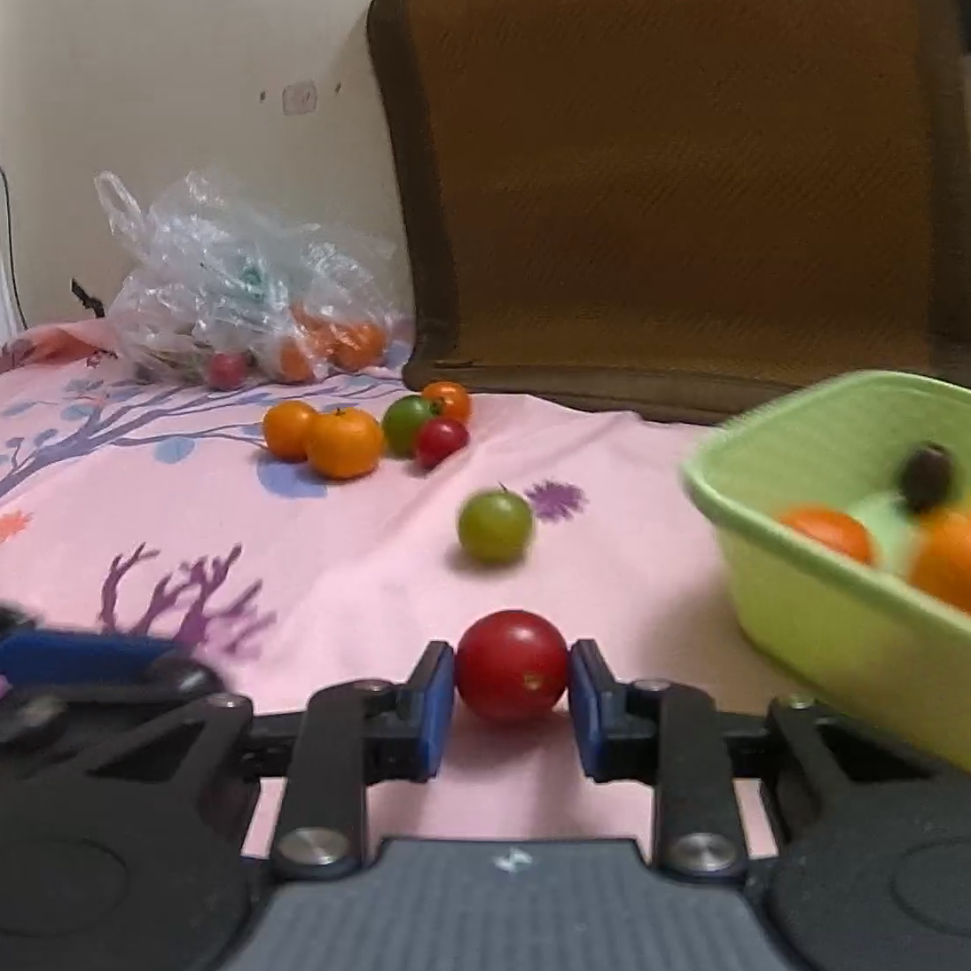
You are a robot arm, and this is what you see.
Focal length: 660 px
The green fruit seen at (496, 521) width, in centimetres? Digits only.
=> 2.6
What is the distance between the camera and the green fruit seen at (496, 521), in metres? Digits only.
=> 0.227
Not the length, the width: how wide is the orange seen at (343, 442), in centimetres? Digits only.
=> 3.7
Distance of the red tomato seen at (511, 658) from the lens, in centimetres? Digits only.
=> 13.2
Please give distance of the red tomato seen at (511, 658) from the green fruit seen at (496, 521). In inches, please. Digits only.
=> 3.8
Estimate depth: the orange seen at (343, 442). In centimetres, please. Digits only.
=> 29.4
